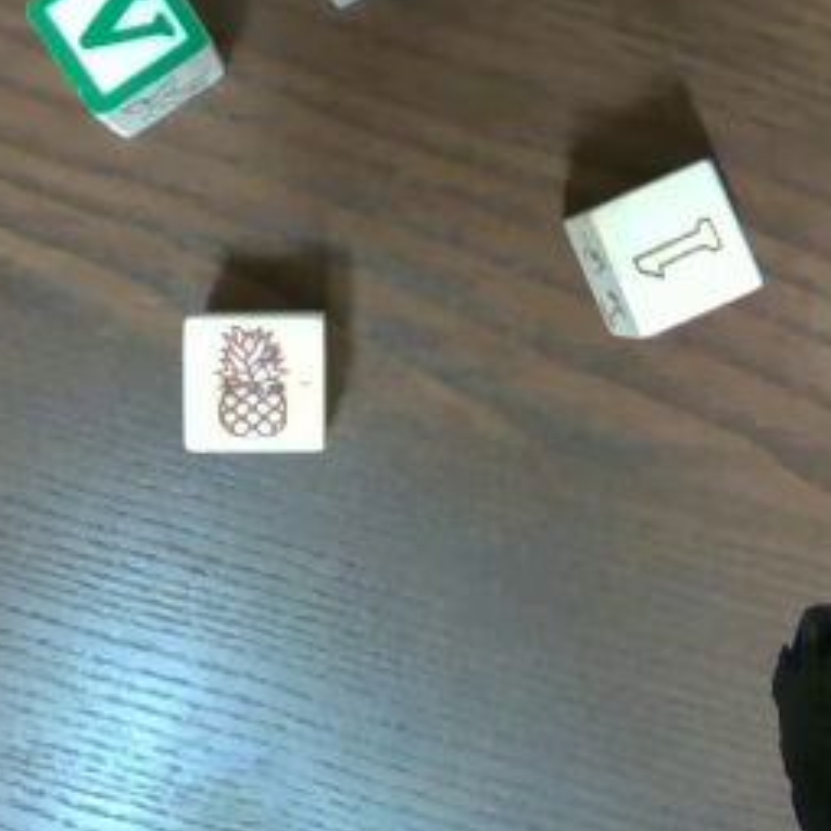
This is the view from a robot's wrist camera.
- Seen from the camera, is the motion left or right when the hand shifts sideways from where the pineapple block near x=249, y=350 is to where the green-lettered cube near x=118, y=21 is?
- left
- After turning the image a quarter turn counterclockwise, would the pineapple block near x=249, y=350 sit below or above the green-lettered cube near x=118, y=21?
- above
